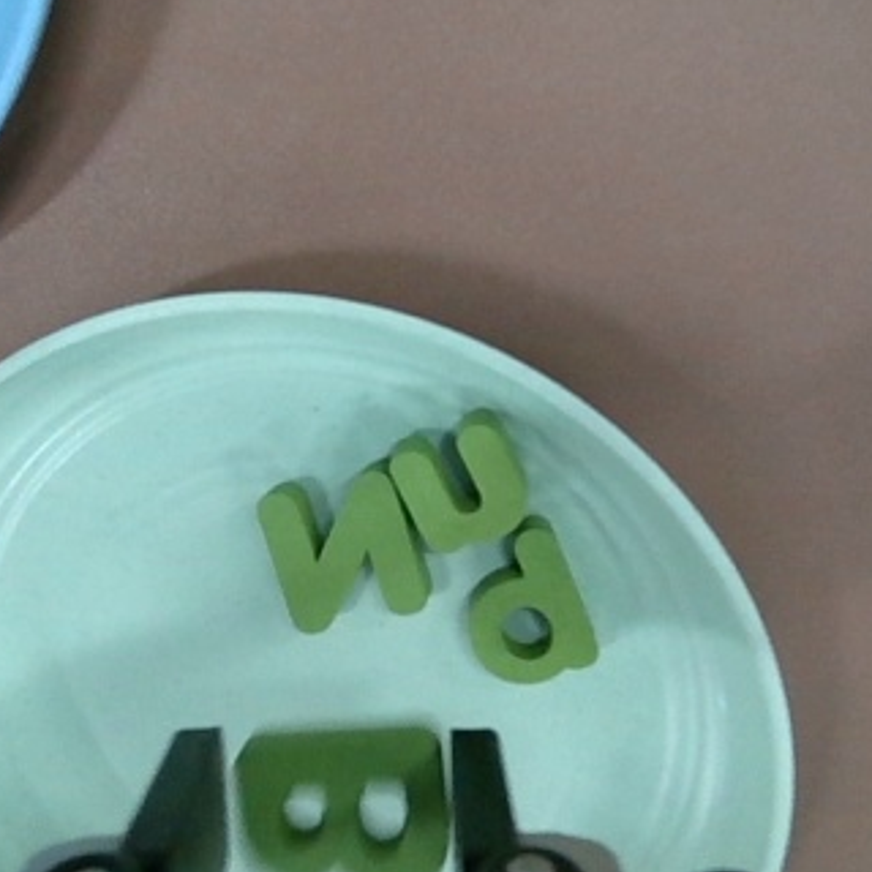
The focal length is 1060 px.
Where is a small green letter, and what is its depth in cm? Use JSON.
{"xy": [535, 636], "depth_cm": 22.0}
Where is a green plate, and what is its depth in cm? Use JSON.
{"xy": [66, 598], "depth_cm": 23.8}
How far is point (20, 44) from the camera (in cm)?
18.0
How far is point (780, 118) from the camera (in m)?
0.192
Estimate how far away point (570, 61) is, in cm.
19.5
